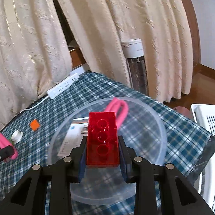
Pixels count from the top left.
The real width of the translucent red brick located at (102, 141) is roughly 3.2 centimetres.
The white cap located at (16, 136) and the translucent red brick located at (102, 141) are 40.7 centimetres apart.
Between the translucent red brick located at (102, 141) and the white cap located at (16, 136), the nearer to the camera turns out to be the translucent red brick.
